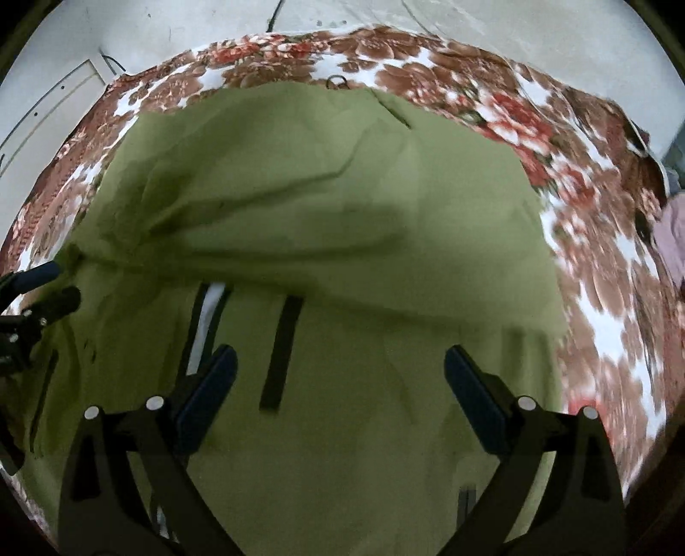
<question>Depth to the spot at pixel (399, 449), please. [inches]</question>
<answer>The camera is 6.1in from the spot at pixel (399, 449).</answer>
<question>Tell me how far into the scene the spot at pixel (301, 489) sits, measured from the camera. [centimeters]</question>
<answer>The spot at pixel (301, 489) sits about 13.8cm away.</answer>
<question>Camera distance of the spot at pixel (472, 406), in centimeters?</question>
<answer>8.2cm.</answer>
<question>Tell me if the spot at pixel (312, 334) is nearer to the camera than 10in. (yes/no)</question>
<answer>yes</answer>
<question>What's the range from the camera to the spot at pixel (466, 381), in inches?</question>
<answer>I'd estimate 3.5in.</answer>
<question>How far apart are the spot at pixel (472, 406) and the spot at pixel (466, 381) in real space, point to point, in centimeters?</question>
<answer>roughly 1.1cm</answer>
